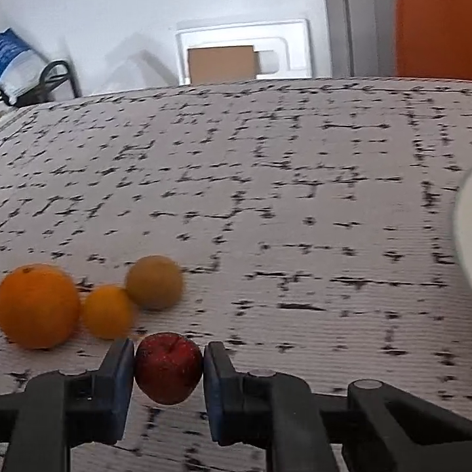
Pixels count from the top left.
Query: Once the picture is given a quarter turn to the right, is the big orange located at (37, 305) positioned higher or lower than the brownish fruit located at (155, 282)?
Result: higher
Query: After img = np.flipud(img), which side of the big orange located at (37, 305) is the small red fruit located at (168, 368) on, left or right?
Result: right
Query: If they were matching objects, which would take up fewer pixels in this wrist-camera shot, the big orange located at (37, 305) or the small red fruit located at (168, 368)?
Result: the big orange
